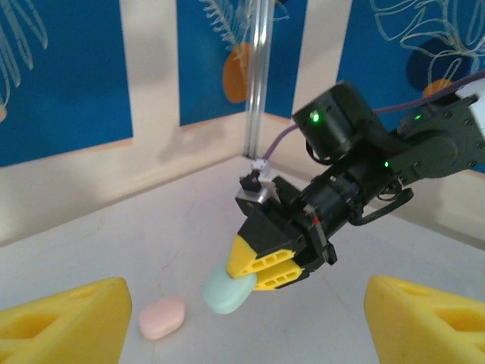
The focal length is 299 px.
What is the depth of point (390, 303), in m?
0.076
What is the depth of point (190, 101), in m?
0.731
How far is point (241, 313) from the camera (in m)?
0.411
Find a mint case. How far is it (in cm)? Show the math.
Location: (227, 293)
Endpoints: (211, 275), (245, 300)
Apparent span = √((245 - 211)² + (300 - 275)²) = 42 px
Real span ≈ 4.0 cm
Depth = focal length · real span / apparent span = 299 · 4.0 / 42 = 28.5 cm
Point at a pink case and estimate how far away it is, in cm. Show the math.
Location: (161, 317)
Endpoints: (154, 302), (170, 333)
Apparent span = √((170 - 154)² + (333 - 302)²) = 35 px
Real span ≈ 4.4 cm
Depth = focal length · real span / apparent span = 299 · 4.4 / 35 = 37.6 cm
